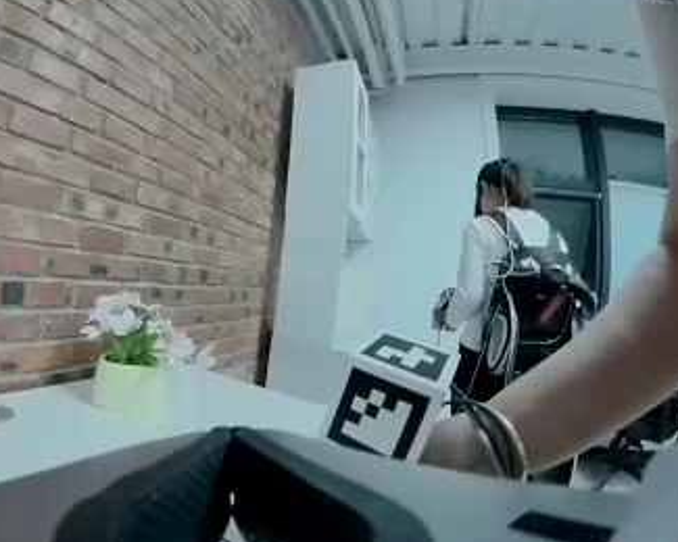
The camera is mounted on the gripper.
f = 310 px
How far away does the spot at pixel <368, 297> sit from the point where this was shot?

205.7 cm

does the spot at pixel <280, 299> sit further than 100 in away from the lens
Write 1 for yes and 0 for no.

0

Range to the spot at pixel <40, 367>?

36.8 cm

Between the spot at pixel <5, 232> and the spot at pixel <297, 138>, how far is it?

109.9 cm

